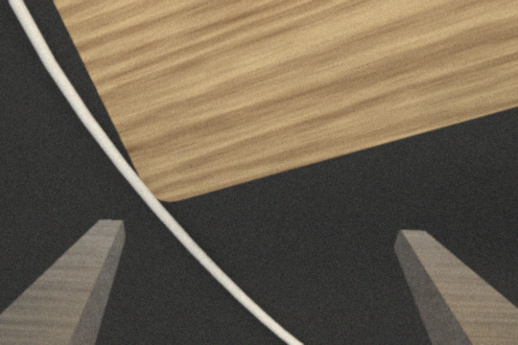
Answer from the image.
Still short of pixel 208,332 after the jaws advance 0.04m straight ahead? yes
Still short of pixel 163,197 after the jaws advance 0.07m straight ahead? yes
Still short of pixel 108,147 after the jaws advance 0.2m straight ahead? no
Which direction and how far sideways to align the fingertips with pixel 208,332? 0.021m to the left, approximately.
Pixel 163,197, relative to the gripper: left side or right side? Left!
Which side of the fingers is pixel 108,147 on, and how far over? Just about 0.075m to the left.
